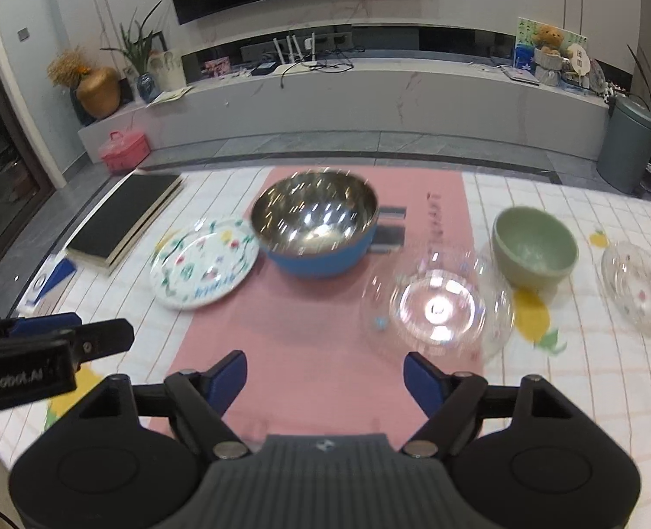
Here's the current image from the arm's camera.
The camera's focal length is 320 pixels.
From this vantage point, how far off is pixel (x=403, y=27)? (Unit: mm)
1252 millimeters
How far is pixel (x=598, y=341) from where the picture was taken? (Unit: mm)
246 millimeters
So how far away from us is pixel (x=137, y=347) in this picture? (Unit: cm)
32.1 centimeters
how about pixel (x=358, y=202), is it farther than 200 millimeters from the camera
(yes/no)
Yes
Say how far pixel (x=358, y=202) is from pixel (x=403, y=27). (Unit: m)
1.480 meters
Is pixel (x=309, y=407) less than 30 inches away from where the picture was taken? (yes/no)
Yes
